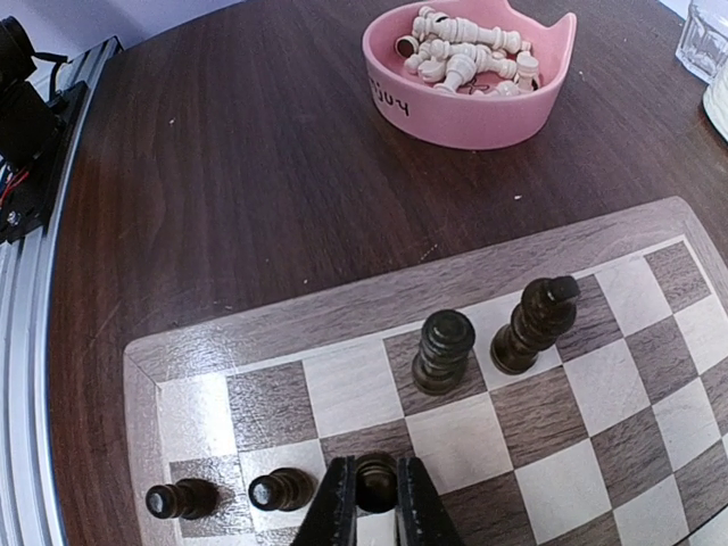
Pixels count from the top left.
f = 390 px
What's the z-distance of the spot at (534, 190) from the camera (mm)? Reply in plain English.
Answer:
From where the picture was taken, the spot at (534, 190) is about 194 mm away.
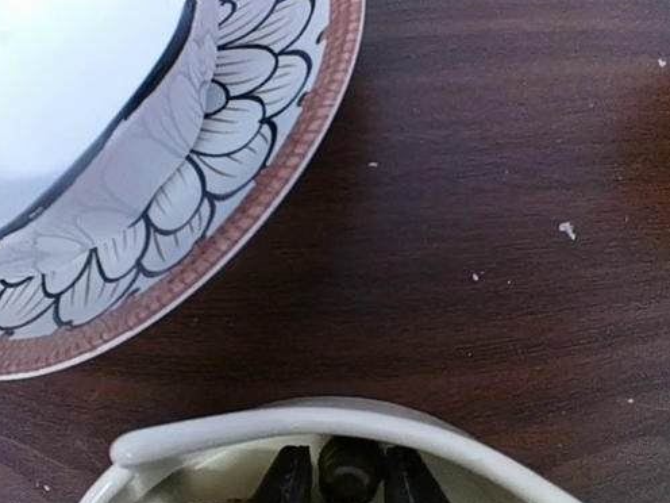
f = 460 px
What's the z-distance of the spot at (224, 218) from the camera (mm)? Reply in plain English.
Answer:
From where the picture was taken, the spot at (224, 218) is about 100 mm away.
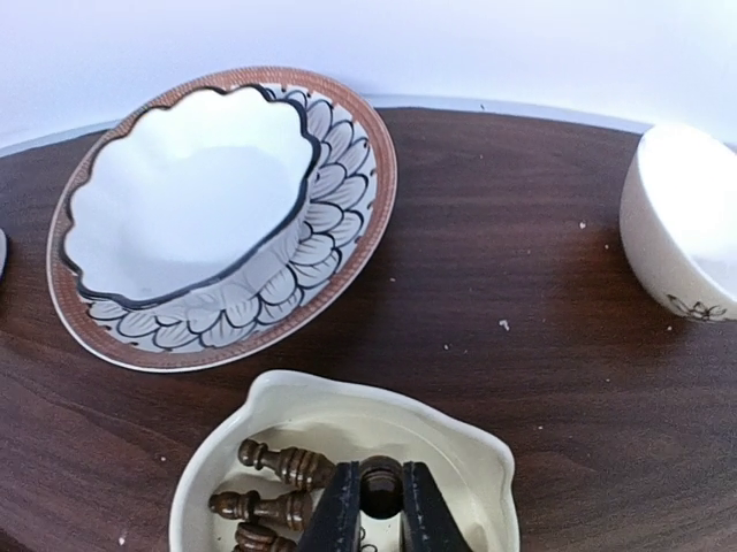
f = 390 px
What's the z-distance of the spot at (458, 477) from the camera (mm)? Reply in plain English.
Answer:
From where the picture was taken, the spot at (458, 477) is about 142 mm away.
